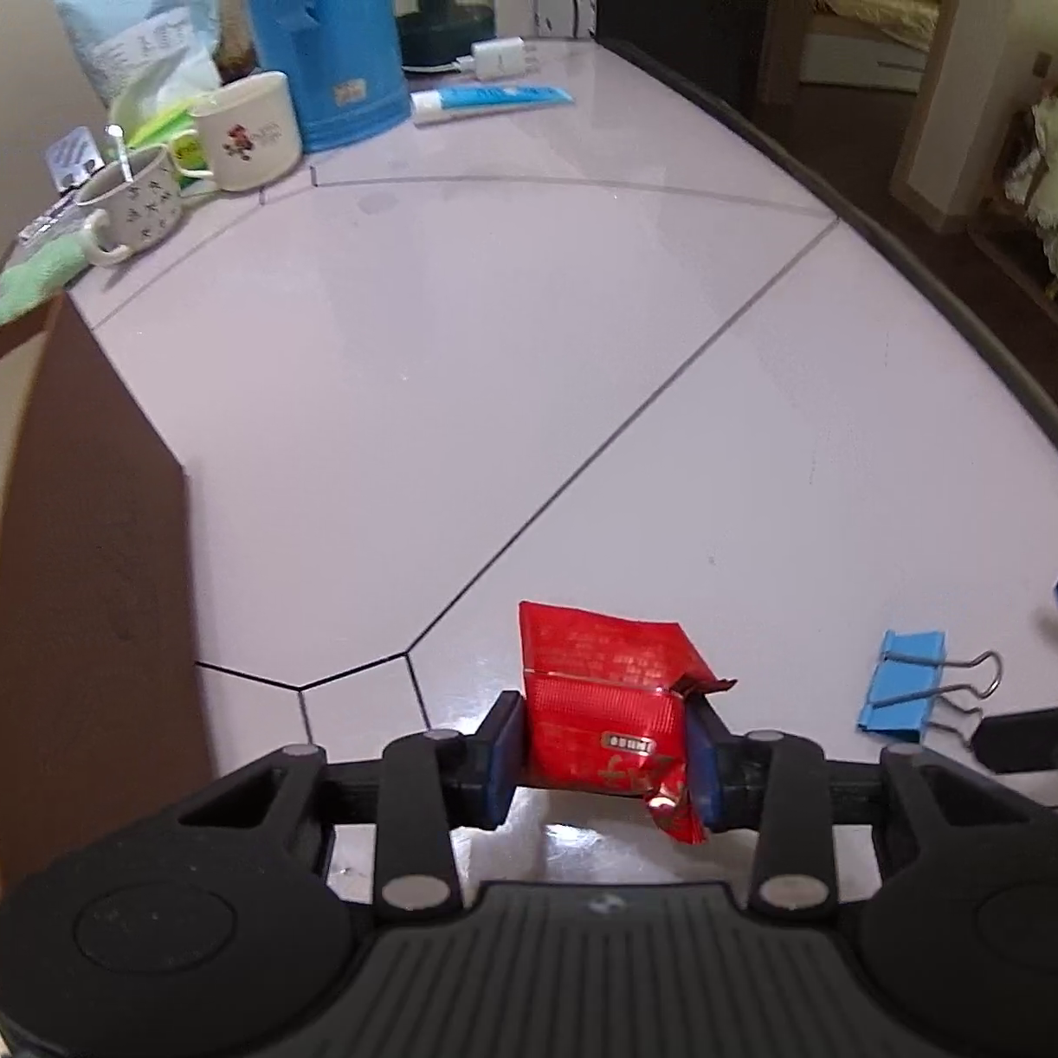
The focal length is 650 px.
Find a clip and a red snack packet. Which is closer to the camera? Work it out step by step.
Clip: pixel (912, 662), depth ≈ 21.4 cm
Red snack packet: pixel (609, 686), depth ≈ 14.3 cm
Depths: 14.3 < 21.4
Closer to the camera: red snack packet
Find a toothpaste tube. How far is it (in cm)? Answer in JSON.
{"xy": [446, 103], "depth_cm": 43.5}
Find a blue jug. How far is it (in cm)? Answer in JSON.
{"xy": [336, 52], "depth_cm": 36.6}
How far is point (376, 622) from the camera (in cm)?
23.2
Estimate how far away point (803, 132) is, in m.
2.063
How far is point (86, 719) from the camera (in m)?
0.126
